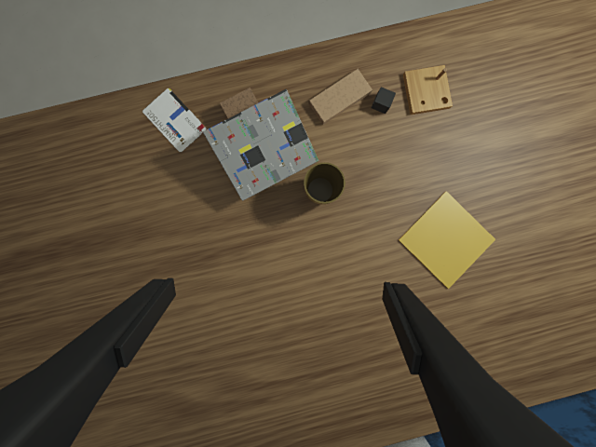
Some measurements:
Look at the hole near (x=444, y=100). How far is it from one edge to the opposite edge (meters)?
0.011 metres
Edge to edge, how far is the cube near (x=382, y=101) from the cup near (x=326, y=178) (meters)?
0.124 metres
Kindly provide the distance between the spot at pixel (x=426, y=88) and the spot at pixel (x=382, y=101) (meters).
0.079 metres
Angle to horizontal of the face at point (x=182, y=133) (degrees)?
0°
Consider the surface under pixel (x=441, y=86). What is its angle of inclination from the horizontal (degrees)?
0°
